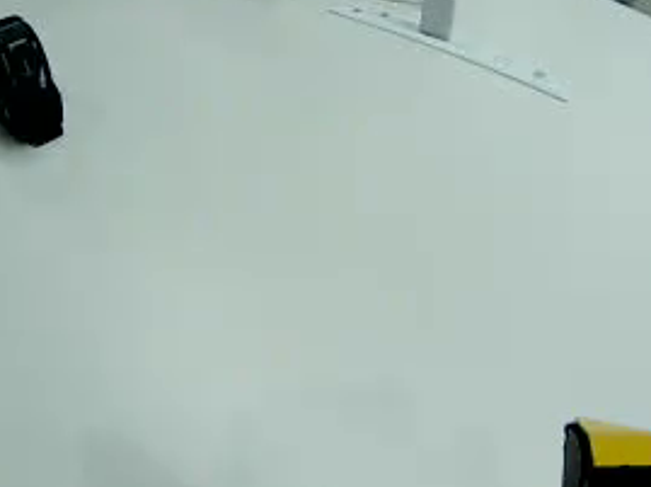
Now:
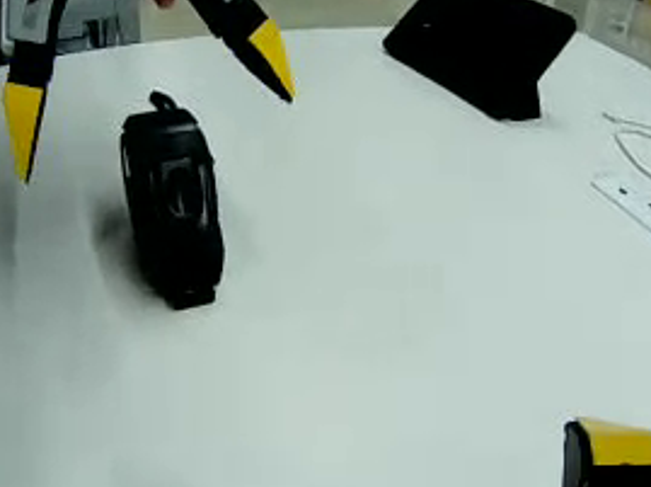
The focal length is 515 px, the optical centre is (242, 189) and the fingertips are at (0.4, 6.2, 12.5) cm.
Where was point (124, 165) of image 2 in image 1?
out of view
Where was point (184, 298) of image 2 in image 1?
[39, 135]
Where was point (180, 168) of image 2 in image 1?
[21, 44]
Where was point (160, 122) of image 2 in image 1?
out of view
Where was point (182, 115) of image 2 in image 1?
[12, 18]
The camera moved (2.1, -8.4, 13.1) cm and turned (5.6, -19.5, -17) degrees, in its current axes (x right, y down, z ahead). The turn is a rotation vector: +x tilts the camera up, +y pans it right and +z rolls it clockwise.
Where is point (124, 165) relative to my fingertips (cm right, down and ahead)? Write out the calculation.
Same point in image 1: out of view, so can't triangulate
Depth ≈ 28.9 cm
Right of the camera = (x − centre x) × depth / focal length = (124 − 242) × 28.9 / 515 = -6.6 cm
Down from the camera = (y − centre y) × depth / focal length = (165 − 189) × 28.9 / 515 = -1.3 cm
From the fingertips = (right, down, depth) − fingertips = (-6.6, -1.3, 28.9) − (0.4, 6.2, 12.5) = (-7.0, -7.5, 16.4) cm
Would closing now pinch that exact spot? no
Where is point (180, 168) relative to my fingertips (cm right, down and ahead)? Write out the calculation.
Same point in image 1: (21, 44)
Lens distortion: too large to triangulate
Depth ≈ 25.7 cm
Right of the camera = (x − centre x) × depth / focal length = (180 − 242) × 25.7 / 515 = -3.1 cm
Down from the camera = (y − centre y) × depth / focal length = (168 − 189) × 25.7 / 515 = -1.0 cm
From the fingertips = (right, down, depth) − fingertips = (-3.1, -1.0, 25.7) − (0.4, 6.2, 12.5) = (-3.5, -7.2, 13.2) cm
Would closing now pinch that exact spot? no
